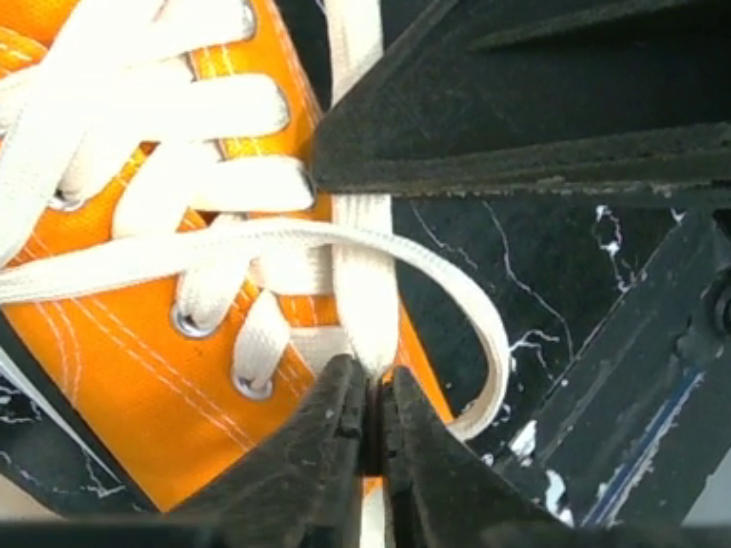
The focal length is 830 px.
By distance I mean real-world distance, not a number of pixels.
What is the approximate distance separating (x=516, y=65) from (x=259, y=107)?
46mm

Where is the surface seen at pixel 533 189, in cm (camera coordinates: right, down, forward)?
(3.0, -1.5, 14.4)

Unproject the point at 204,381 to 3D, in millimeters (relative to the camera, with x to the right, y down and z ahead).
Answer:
(-31, 21, 163)

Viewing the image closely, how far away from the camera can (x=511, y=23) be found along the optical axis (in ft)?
0.45

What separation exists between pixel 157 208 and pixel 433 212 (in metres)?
0.12

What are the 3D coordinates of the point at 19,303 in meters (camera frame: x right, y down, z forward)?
(-0.062, 0.005, 0.150)

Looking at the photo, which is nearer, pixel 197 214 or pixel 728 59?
pixel 728 59

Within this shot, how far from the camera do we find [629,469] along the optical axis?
0.33m

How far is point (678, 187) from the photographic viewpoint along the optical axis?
0.446ft

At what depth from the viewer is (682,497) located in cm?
36.2

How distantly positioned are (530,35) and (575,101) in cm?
1.3

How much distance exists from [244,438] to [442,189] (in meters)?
0.07

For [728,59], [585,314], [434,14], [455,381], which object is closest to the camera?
[728,59]

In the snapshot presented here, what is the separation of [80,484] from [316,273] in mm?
90

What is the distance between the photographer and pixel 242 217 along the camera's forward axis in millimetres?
153

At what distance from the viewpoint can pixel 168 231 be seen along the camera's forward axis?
14.8cm

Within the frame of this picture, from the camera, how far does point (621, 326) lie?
313 millimetres

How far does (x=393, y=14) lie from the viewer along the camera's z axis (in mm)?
224

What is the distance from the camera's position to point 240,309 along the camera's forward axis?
0.509ft

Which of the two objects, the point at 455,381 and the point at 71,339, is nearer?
the point at 71,339

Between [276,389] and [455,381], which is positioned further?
[455,381]

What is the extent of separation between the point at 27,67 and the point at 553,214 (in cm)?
18.6

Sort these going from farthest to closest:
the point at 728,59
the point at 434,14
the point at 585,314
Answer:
1. the point at 585,314
2. the point at 434,14
3. the point at 728,59
